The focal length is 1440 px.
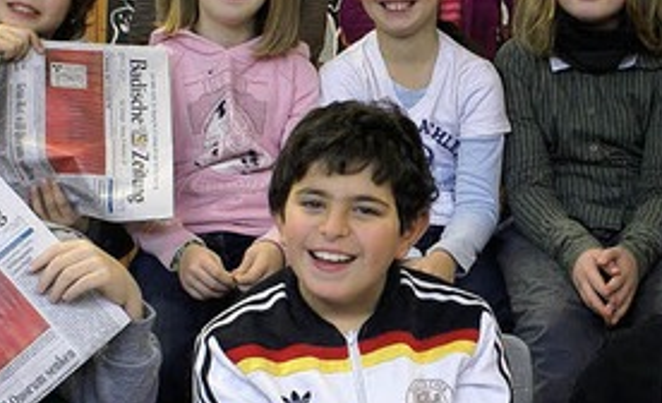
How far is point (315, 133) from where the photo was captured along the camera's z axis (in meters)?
1.88

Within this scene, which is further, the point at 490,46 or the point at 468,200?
the point at 490,46

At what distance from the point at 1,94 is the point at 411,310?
0.91m

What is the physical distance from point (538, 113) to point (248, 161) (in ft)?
1.75

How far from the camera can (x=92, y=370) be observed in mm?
1958

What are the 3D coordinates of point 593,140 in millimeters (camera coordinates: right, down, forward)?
(474, -110, 2567)

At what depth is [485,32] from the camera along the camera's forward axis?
3.08 metres

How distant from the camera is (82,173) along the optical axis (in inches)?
93.4

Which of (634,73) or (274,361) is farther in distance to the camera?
(634,73)

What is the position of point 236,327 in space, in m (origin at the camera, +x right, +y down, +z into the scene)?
(-0.12, 0.16, 1.82)

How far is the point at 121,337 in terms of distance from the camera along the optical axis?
1927 mm

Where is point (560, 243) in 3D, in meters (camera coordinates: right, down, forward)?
(0.39, 0.07, 2.41)

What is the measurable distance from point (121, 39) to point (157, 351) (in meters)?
2.51

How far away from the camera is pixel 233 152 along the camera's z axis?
255cm

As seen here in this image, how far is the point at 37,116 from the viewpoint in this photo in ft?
7.87

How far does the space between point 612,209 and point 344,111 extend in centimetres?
80

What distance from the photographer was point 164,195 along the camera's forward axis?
7.73 feet

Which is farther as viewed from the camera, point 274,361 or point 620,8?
point 620,8

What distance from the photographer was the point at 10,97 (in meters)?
2.41

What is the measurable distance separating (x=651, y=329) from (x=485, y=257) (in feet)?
2.13

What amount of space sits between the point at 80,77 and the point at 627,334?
1.01m

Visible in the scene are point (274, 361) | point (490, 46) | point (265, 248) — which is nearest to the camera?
point (274, 361)

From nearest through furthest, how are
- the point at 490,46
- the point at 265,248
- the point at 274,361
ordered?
the point at 274,361, the point at 265,248, the point at 490,46
